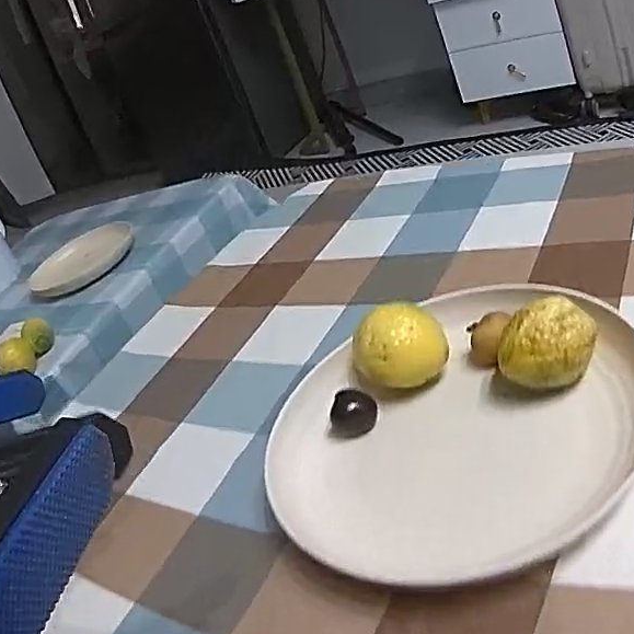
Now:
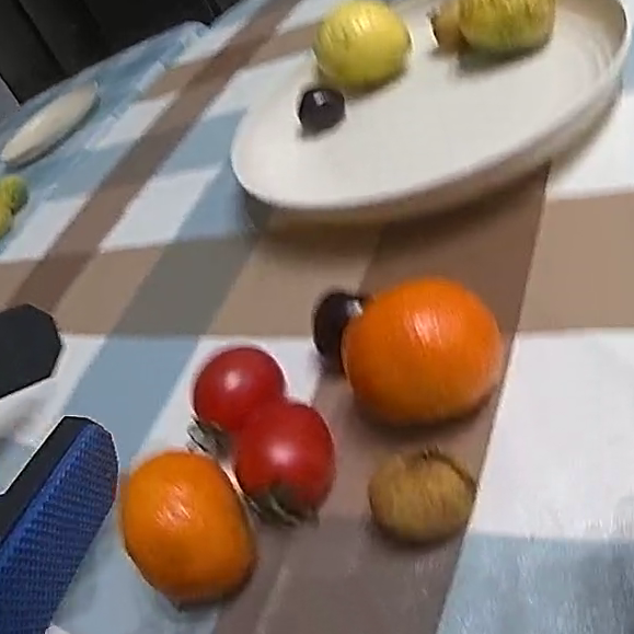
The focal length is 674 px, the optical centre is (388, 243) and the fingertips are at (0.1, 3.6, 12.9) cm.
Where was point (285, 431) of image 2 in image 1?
out of view
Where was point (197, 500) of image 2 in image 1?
out of view
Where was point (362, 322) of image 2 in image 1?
out of view
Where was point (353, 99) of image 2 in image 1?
[385, 403]
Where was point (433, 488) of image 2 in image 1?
out of view
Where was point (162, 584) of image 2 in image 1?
out of view
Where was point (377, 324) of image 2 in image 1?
out of view
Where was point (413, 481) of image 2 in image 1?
out of view
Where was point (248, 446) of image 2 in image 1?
out of view
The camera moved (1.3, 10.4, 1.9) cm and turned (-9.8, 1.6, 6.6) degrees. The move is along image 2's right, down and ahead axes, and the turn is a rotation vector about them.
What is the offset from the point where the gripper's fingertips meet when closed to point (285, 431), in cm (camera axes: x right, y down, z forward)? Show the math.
Match in image 1: out of view, so can't triangulate
Depth ≈ 18.0 cm
Right of the camera ≈ -2.9 cm
Down from the camera ≈ 5.2 cm
Offset = (right, down, depth) - fingertips = (-2.9, 5.2, 18.0) - (0.1, 3.6, 12.9) = (-3.0, 1.6, 5.1) cm
Between the fingers? no
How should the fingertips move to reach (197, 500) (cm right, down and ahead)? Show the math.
Match in image 1: out of view, so can't triangulate
Depth ≈ 16.0 cm
Right of the camera ≈ -4.9 cm
Down from the camera ≈ 6.7 cm
Offset = (right, down, depth) - fingertips = (-4.9, 6.7, 16.0) - (0.1, 3.6, 12.9) = (-5.0, 3.1, 3.1) cm
Between the fingers? no
